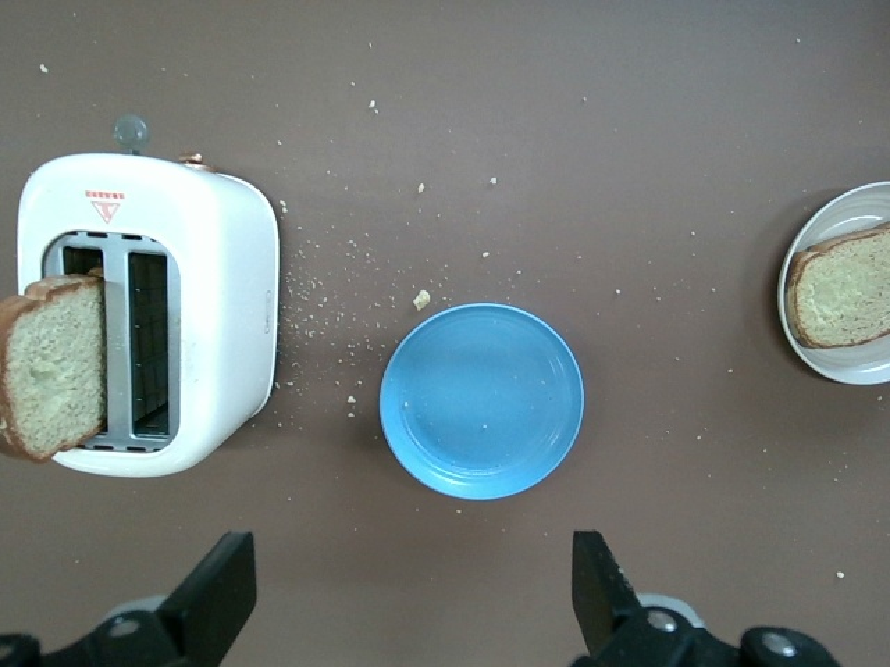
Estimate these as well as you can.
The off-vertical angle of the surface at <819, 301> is 90 deg.
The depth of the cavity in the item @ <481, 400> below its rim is 1.7 cm.
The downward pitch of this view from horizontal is 80 deg.
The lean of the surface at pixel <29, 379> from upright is 4 deg.
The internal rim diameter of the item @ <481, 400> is 18.5 cm.
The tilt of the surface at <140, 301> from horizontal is 73 deg.
